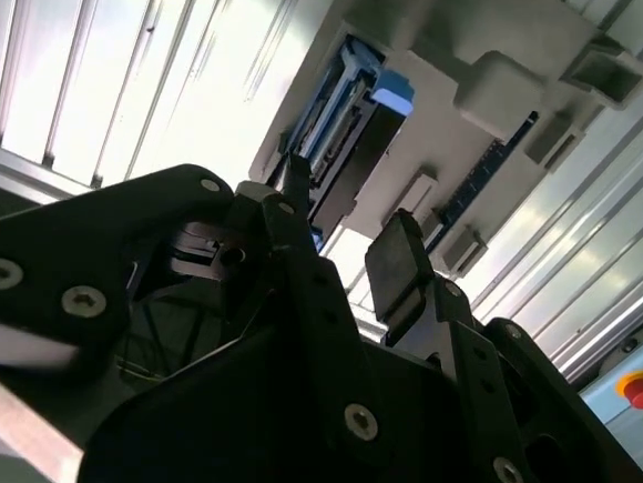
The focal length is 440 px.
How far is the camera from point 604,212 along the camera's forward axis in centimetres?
38.3

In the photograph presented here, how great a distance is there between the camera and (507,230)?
39.0cm

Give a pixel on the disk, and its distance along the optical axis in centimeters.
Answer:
(346,136), 18.5 centimeters

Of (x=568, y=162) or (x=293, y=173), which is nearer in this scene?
(x=293, y=173)

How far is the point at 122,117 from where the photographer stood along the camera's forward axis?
1.094 ft

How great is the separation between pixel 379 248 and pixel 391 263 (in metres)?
0.013

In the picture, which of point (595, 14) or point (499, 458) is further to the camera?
point (595, 14)

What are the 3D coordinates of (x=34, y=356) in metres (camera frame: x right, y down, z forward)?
(-0.039, 0.016, 0.059)

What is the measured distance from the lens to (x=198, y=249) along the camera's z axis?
0.104 meters

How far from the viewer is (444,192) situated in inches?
14.11

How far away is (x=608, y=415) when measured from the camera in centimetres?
45.8

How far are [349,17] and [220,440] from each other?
0.964 feet

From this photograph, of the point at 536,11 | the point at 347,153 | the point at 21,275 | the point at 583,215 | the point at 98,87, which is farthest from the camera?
the point at 583,215

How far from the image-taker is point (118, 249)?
7.6 cm

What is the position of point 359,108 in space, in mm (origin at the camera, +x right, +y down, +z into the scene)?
(16, -55, 180)

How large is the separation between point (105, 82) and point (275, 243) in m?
0.292

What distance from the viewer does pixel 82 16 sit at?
296 mm

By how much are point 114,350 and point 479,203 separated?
0.346 m
